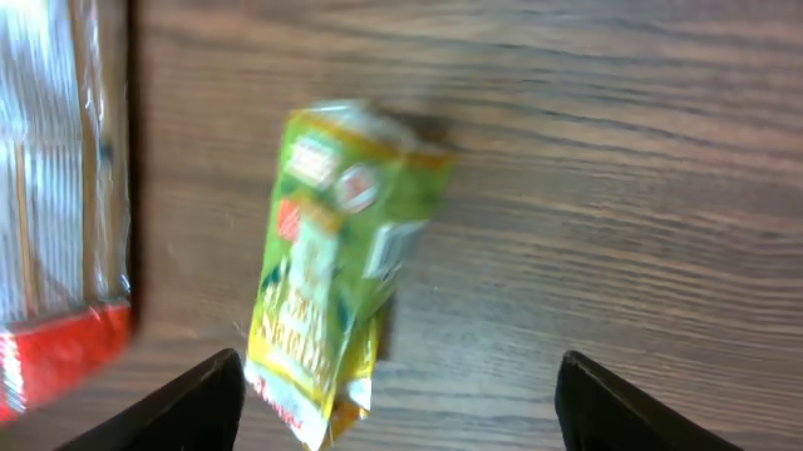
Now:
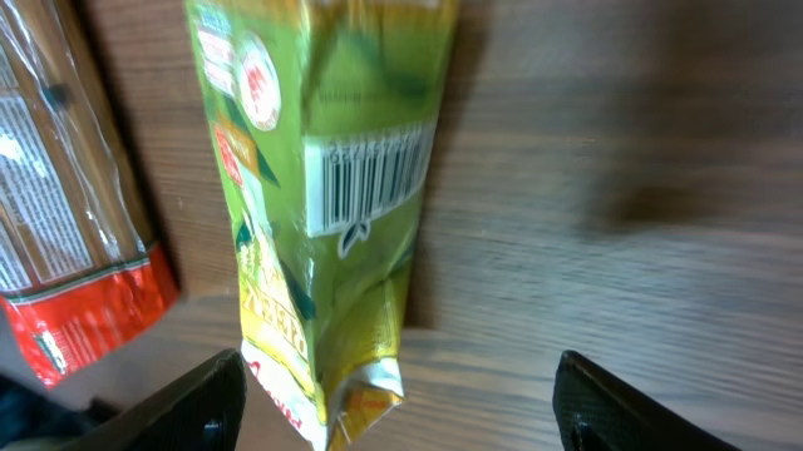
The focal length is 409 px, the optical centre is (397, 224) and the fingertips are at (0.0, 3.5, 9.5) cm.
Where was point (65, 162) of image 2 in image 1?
[93, 208]
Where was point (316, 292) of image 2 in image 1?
[358, 315]
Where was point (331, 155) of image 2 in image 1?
[391, 231]
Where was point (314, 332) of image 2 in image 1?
[344, 346]
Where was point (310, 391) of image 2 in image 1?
[314, 397]
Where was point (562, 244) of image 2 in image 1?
[489, 297]
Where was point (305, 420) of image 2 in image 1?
[306, 420]
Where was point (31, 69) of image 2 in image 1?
[97, 131]
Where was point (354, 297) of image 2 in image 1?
[360, 326]
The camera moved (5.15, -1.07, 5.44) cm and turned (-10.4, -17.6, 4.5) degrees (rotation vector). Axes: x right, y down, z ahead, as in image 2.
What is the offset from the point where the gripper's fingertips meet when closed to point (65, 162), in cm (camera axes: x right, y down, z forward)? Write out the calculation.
In image 1: (93, 208)
Lens distortion: small
Corrected for the turn = (93, 208) rotated by (10.4, 17.6, -4.5) degrees = (250, 157)
Shift in x = 250 - 65 = 185 px
Pixels from centre = 250 - 397 = -147 px
Depth = (focal length * move right - pixels from centre * move ahead) / shift = (409 * 5.15 - (-147) * 5.44) / 185 = (2106.35 - (-799.68)) / 185 = 2906.03 / 185 = 15.7 cm
Right of the camera ~ -12.9 cm
Down from the camera ~ -2.4 cm
From the fingertips = (right, down, depth) - fingertips = (-12.9, -2.4, 15.7) - (0.0, 3.5, 9.5) = (-12.9, -5.9, 6.2) cm
Would the fingertips close on that exact spot? no
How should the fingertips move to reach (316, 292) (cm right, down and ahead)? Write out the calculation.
In image 1: (358, 315)
Lens distortion: small
Corrected for the turn = (358, 315) rotated by (10.4, 17.6, -4.5) degrees = (489, 238)
Shift in x = 489 - 316 = 173 px
Pixels from centre = 489 - 397 = 92 px
Depth = (focal length * move right - pixels from centre * move ahead) / shift = (409 * 5.15 - 92 * 5.44) / 173 = (2106.35 - 500.48) / 173 = 1605.87 / 173 = 9.3 cm
Right of the camera = (x - centre x) * depth / focal length = (316 - 397) * 9.3 / 409 = -1.8 cm
Down from the camera = (y - centre y) * depth / focal length = (292 - 224) * 9.3 / 409 = 1.5 cm
From the fingertips = (right, down, depth) - fingertips = (-1.8, 1.5, 9.3) - (0.0, 3.5, 9.5) = (-1.8, -2.0, -0.2) cm
Would the fingertips close on that exact spot? no
